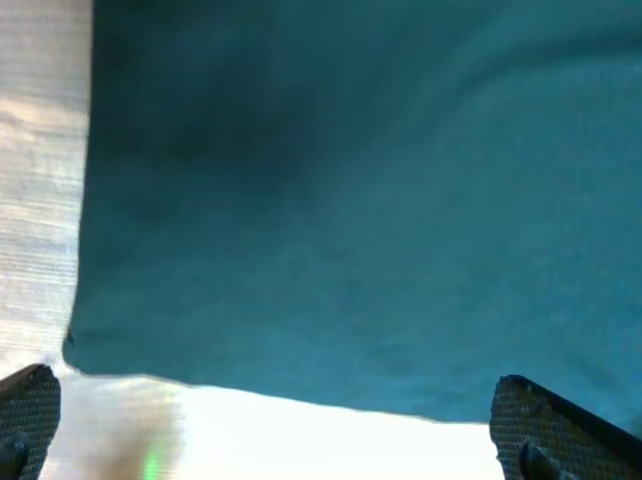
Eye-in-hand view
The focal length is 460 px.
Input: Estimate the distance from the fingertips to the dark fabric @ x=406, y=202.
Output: My estimate: 0.143 meters.
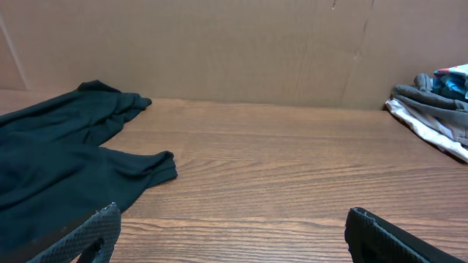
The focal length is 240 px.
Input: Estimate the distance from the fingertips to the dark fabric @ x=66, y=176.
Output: My estimate: 0.316 meters.
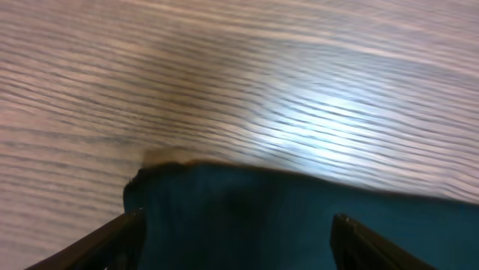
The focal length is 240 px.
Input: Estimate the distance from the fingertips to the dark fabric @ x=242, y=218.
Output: My estimate: 0.066 meters.
